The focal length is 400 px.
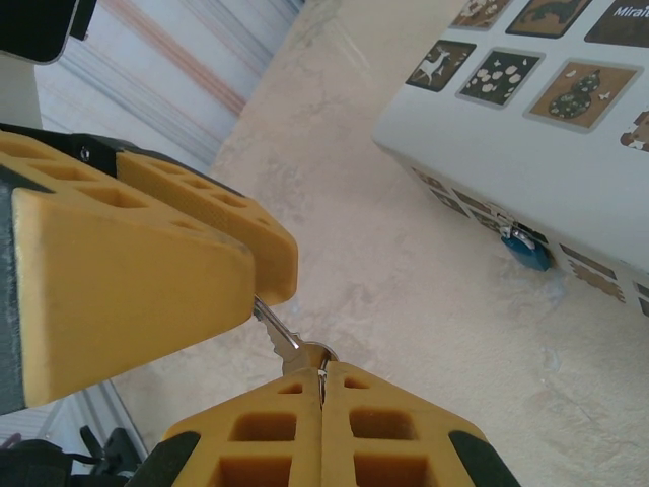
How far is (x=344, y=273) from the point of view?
0.363 meters

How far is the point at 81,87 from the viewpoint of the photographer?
0.569 metres

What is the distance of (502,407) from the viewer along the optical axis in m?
0.237

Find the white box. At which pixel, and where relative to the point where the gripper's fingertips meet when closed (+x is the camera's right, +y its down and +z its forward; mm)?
(507, 143), offset (98, -86, 119)

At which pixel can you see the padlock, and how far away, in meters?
(527, 248), 0.231 meters

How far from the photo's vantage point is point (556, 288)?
24.6 centimetres

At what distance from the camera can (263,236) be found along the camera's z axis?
103mm

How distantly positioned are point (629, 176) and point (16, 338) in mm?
211

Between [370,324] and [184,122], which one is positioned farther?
[184,122]

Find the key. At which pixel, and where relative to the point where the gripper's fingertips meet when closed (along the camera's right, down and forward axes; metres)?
(279, 334), offset (-0.011, -0.011, 0.005)

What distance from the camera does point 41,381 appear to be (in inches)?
2.44

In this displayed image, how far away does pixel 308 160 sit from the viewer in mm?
477

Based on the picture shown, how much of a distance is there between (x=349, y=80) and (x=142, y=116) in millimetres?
345

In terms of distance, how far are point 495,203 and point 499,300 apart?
89mm

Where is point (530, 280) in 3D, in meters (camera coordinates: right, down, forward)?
(0.135, 0.026, 0.257)

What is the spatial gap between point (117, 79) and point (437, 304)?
57.4cm

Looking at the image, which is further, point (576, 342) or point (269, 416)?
point (576, 342)

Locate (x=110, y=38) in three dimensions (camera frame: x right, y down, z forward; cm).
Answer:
(-31.0, -29.6, 57.8)

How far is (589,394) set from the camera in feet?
0.699

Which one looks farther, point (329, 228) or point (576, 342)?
point (329, 228)
